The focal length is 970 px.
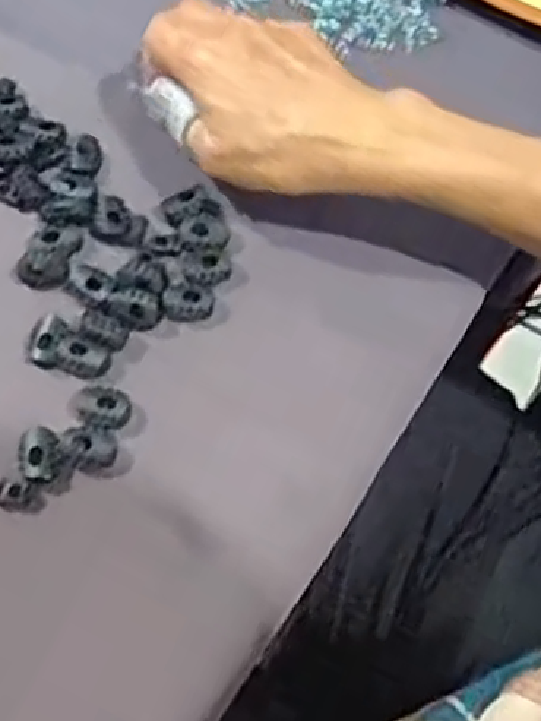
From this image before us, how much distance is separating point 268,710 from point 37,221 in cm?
23.6

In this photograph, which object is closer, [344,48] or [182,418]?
[182,418]

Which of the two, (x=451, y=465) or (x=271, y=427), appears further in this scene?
(x=451, y=465)

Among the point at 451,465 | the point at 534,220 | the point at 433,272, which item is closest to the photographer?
the point at 534,220

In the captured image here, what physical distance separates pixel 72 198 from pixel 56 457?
0.408ft

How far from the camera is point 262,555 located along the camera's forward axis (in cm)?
38.7

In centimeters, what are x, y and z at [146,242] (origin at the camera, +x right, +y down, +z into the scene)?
(-5.7, -5.4, 43.9)

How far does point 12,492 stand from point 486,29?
0.321m

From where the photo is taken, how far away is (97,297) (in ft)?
1.400

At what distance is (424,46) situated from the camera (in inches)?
19.22

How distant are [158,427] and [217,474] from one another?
3.2cm

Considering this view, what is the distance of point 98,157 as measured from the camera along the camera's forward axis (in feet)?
1.518

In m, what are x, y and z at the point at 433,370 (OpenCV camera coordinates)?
(0.069, 0.004, 0.414)

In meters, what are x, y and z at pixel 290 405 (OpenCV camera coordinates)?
(0.008, 0.018, 0.412)

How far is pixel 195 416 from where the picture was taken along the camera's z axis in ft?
1.341

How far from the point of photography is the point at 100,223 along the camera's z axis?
44.1cm

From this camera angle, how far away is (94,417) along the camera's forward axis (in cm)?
40.3

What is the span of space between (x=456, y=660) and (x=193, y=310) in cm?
19.3

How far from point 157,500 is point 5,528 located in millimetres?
61

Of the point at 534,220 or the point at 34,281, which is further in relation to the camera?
the point at 34,281

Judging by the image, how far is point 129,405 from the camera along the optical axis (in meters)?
0.407

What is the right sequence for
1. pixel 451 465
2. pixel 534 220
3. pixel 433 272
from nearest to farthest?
pixel 534 220, pixel 433 272, pixel 451 465

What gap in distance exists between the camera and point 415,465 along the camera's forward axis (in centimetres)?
48.1
